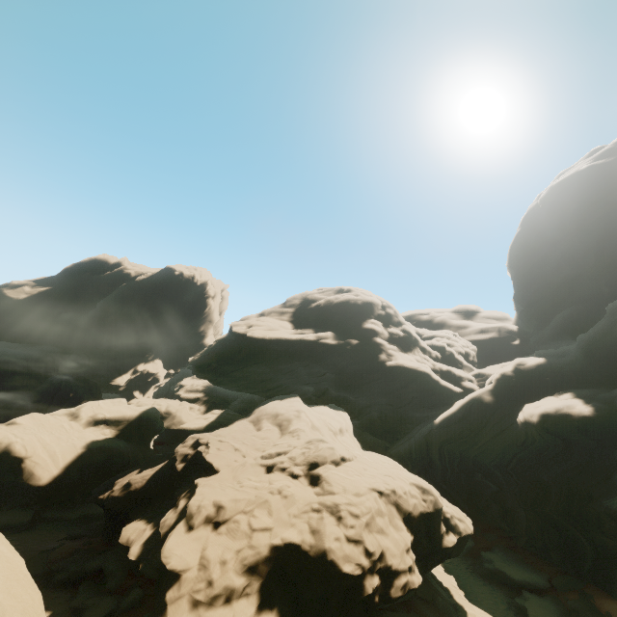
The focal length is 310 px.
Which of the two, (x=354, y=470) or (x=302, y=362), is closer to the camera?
(x=354, y=470)

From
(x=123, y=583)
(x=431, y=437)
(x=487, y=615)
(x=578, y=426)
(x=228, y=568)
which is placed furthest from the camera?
(x=431, y=437)

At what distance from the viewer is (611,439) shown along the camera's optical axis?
21.5 metres

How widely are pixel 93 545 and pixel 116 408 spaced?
1880cm

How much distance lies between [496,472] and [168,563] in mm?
26847

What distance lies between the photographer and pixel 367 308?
42094 mm

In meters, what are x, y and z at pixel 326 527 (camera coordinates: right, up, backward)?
(0.77, -9.50, -13.36)

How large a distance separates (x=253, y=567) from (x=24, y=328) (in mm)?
66923

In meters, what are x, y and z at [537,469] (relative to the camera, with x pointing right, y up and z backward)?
(17.72, -12.42, -23.88)

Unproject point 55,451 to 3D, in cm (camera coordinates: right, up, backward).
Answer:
(-2082, -1178, -2538)

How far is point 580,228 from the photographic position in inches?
1849

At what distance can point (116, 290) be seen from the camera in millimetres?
58812

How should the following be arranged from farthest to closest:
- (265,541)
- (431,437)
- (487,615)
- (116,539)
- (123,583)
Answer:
(431,437) → (487,615) → (116,539) → (123,583) → (265,541)

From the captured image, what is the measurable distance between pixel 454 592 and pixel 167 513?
17466 millimetres

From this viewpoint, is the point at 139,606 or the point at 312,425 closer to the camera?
the point at 139,606

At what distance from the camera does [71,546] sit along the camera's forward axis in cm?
1766

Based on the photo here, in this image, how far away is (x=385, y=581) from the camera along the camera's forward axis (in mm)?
12938

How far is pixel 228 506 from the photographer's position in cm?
1408

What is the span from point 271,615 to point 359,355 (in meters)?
26.7

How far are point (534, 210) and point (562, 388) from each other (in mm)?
44874

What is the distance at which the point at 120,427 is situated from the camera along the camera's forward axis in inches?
1257

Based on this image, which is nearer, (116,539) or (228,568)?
(228,568)

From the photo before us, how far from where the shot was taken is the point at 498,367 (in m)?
45.0
